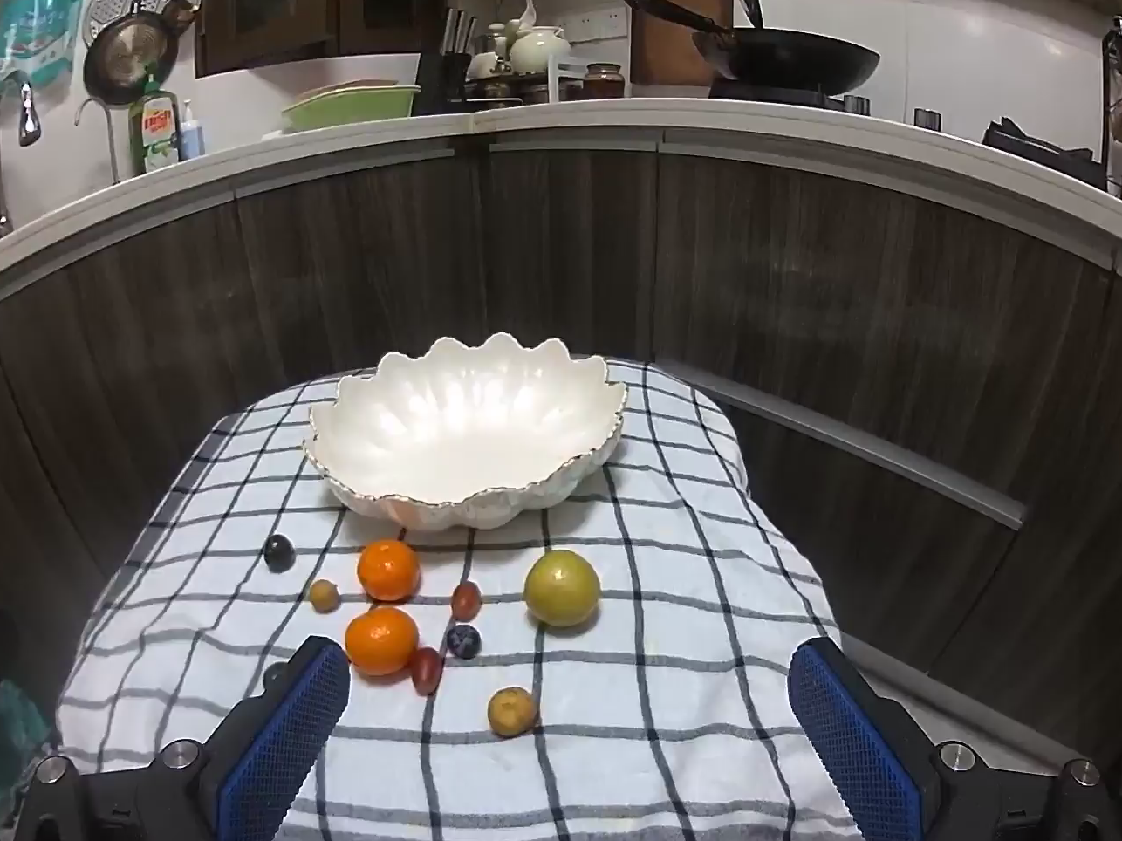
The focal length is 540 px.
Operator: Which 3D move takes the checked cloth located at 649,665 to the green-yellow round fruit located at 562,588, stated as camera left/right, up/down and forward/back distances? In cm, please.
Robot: 5.2 left; 4.6 up; 0.8 forward
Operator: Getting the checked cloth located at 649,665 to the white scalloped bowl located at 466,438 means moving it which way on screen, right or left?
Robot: left
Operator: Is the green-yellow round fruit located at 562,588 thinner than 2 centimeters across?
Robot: No.
